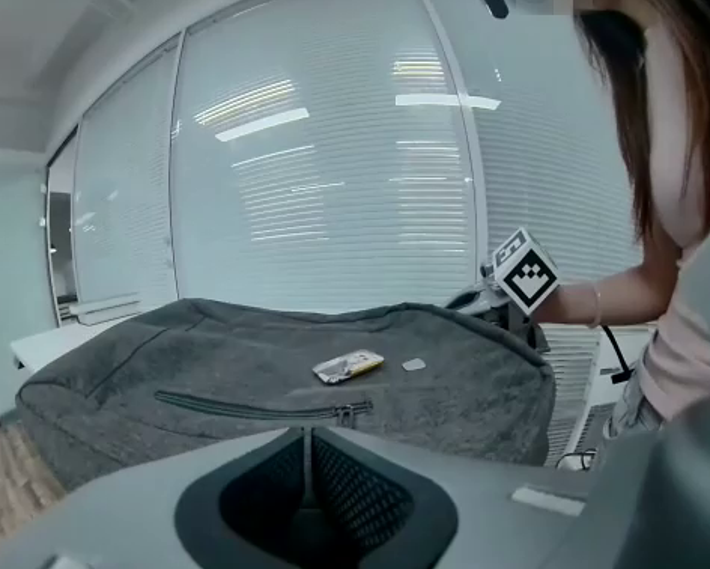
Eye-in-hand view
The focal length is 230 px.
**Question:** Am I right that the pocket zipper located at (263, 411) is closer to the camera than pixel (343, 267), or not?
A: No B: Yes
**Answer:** B: Yes

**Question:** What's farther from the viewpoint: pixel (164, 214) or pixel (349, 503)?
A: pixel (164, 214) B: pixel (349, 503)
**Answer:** A: pixel (164, 214)

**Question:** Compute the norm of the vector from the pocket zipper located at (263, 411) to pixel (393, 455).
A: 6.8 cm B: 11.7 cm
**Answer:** B: 11.7 cm

